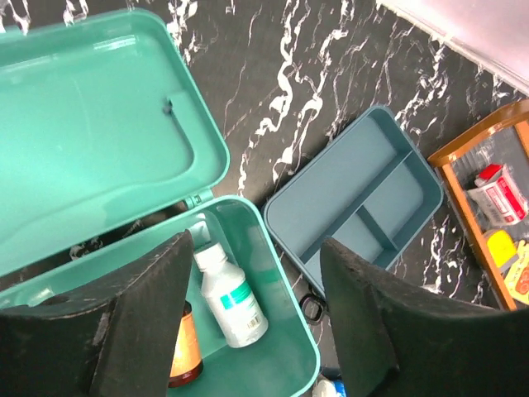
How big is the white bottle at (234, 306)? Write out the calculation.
Real size ~ 9.9 cm
Edges: (205, 248), (252, 342)
Apparent size = sqrt((252 - 205)**2 + (342 - 248)**2) = 105 px
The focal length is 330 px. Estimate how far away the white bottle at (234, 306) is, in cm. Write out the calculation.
Depth = focal length * real size / apparent size = 330 * 9.9 / 105 = 31.1 cm
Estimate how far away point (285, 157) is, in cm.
37.7
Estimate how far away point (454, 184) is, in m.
0.419
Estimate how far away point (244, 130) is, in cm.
36.4
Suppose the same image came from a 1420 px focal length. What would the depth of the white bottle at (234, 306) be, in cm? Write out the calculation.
Depth = focal length * real size / apparent size = 1420 * 9.9 / 105 = 133.9 cm
